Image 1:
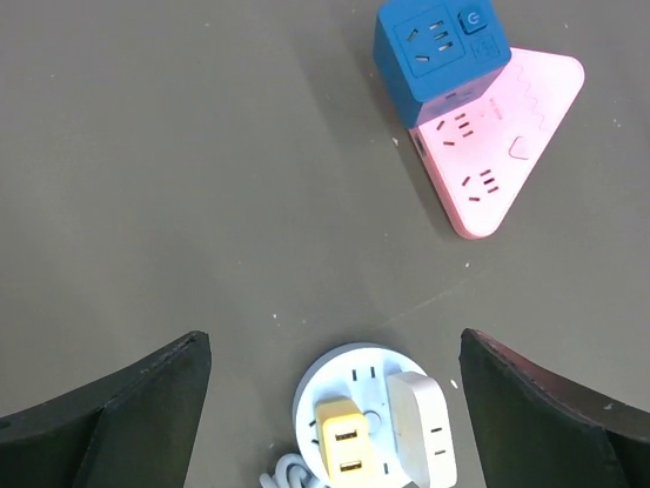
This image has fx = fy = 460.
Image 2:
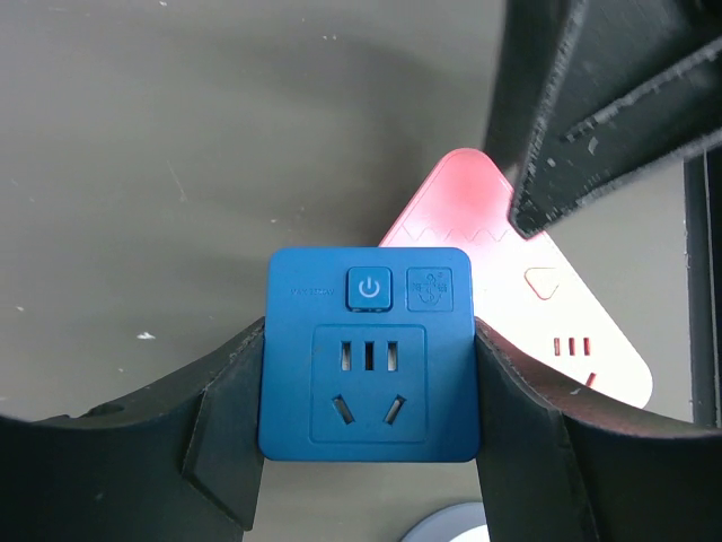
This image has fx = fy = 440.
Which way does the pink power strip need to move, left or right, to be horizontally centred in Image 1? Left
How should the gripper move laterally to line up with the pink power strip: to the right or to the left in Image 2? Right
